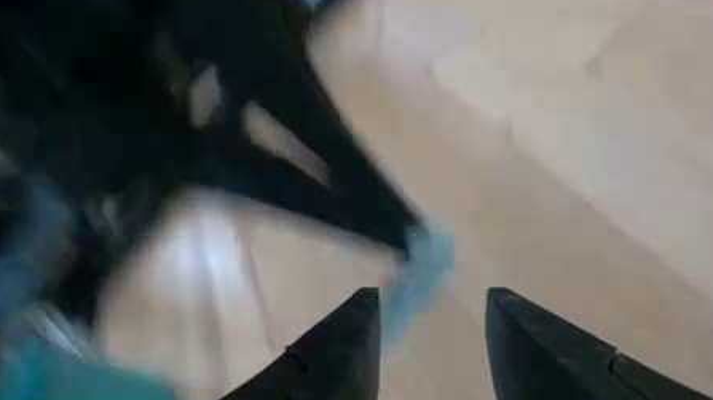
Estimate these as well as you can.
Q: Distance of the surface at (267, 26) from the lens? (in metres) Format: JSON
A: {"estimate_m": 0.116}
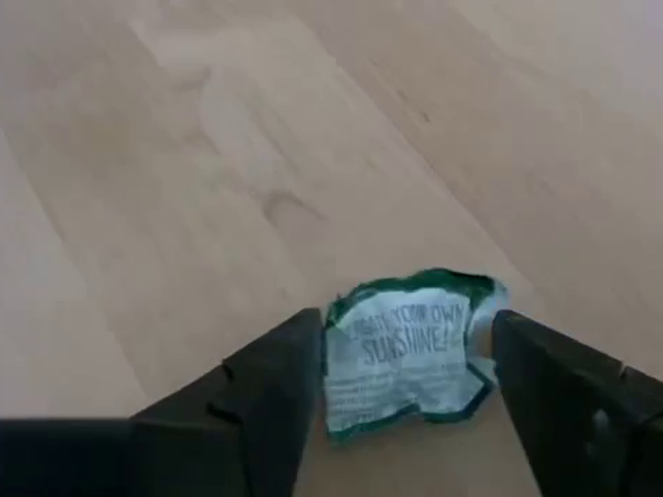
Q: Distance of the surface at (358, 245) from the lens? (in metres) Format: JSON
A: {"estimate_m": 0.108}
